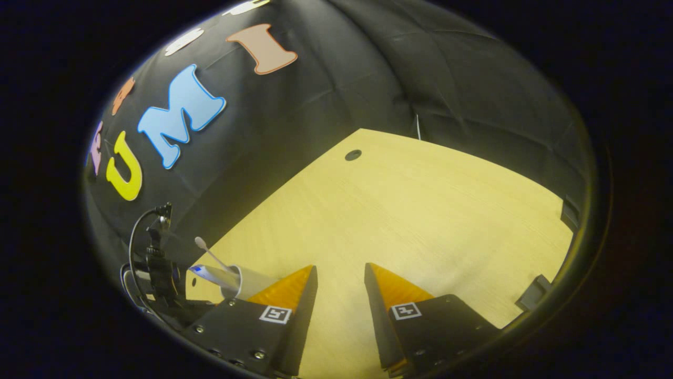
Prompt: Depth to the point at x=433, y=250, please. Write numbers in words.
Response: nineteen centimetres

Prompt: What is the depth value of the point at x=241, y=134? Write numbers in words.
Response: forty-five centimetres

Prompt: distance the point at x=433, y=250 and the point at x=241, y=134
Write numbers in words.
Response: fifty-nine centimetres

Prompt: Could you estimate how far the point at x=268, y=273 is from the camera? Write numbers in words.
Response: thirty-one centimetres

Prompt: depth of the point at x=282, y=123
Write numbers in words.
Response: fifty centimetres

